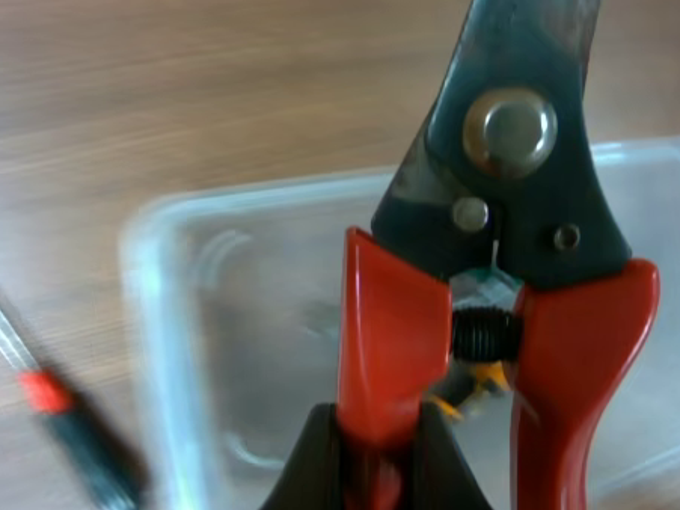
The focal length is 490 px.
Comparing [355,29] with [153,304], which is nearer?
[153,304]

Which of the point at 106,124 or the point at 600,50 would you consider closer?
the point at 106,124

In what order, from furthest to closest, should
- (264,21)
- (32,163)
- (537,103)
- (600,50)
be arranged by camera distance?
(600,50) → (264,21) → (32,163) → (537,103)

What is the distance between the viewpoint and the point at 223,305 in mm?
293

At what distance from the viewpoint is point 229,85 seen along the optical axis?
0.29 metres

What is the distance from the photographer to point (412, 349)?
0.08 m

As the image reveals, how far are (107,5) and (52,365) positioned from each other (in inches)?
7.64

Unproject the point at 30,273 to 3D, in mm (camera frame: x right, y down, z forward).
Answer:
(-160, 10, 267)

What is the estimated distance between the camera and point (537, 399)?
79 millimetres

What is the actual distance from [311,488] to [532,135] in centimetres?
5.9

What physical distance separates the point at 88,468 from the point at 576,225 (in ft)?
0.91

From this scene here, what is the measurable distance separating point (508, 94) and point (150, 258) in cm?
24.8

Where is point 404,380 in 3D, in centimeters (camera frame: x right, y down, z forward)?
(1.0, 2.0, 7.7)

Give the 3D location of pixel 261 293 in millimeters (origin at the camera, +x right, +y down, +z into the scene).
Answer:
(-46, 23, 299)

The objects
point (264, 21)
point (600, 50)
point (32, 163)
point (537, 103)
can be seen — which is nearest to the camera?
point (537, 103)

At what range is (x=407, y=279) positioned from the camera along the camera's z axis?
7.7 centimetres

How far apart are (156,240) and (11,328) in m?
0.08

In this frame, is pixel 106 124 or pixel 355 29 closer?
pixel 106 124

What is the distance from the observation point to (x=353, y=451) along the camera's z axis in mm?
79

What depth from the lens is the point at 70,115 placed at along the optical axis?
0.27 m

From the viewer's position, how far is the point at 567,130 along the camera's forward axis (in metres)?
0.07

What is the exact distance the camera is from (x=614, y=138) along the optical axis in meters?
0.36

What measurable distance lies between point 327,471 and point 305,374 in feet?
0.81
